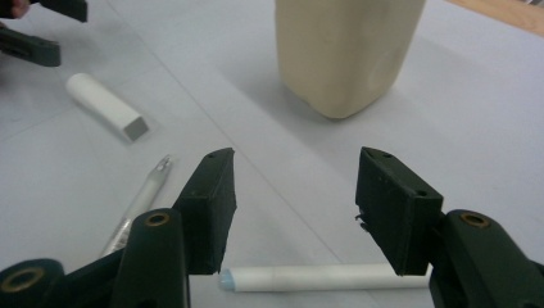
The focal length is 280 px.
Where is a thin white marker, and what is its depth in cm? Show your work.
Location: (307, 280)
Edges: (325, 266), (325, 289)
Size in pixels = 289 − 266 = 23 px
Actual size ≈ 1.2 cm
Depth = focal length × actual size ÷ size in pixels = 280 × 1.2 ÷ 23 = 14.6 cm
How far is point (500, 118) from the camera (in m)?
0.216
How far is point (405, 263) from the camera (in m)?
0.075
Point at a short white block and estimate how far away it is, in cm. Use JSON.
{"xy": [105, 106], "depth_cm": 22.6}
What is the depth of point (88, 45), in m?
0.315
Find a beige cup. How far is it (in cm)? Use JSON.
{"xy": [345, 52], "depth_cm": 16.6}
